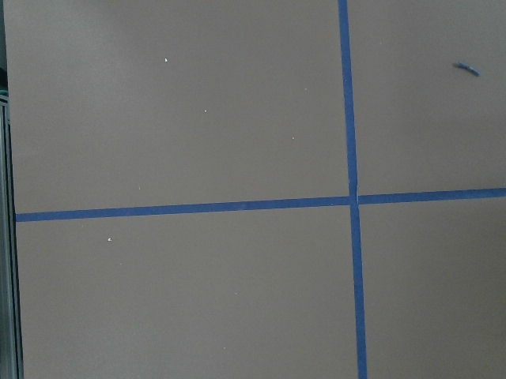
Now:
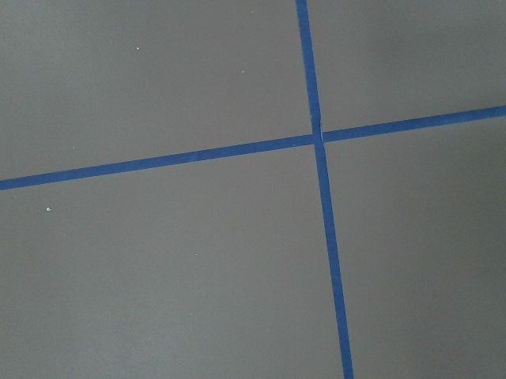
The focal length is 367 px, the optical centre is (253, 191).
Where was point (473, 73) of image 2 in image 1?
[493, 157]
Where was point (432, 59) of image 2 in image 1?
[458, 142]
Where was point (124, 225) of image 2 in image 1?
[174, 260]
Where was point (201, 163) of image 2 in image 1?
[248, 212]
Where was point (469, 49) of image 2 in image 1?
[490, 136]
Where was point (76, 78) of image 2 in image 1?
[149, 130]
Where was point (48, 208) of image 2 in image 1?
[109, 239]
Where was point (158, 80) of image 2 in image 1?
[219, 138]
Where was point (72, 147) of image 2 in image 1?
[138, 187]
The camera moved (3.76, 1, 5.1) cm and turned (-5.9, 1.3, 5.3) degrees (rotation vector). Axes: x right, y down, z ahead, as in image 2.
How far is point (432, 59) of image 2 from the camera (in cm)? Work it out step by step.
In image 1: (458, 142)
Lens distortion: small
With the camera's turn undone = (458, 142) rotated by (5.9, -1.3, -5.3) degrees = (444, 85)
Disparity in y = 85 - 59 = 26 px
Pixels from centre = 85 - 191 = -106 px
Depth = (focal length * move down - pixels from centre * move ahead) / disparity = (367 * 1 - (-106) * 5.1) / 26 = (367 - (-540.6)) / 26 = 907.6 / 26 = 34.9 cm
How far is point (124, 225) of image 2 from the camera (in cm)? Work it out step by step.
In image 1: (174, 260)
Lens distortion: small
With the camera's turn undone = (174, 260) rotated by (5.9, -1.3, -5.3) degrees = (171, 229)
Disparity in x = 171 - 124 = 47 px
Pixels from centre = 171 - 253 = -82 px
Depth = (focal length * move right - pixels from centre * move ahead) / disparity = (367 * 3.76 - (-82) * 5.1) / 47 = (1379.92 - (-418.2)) / 47 = 1798.12 / 47 = 38.3 cm
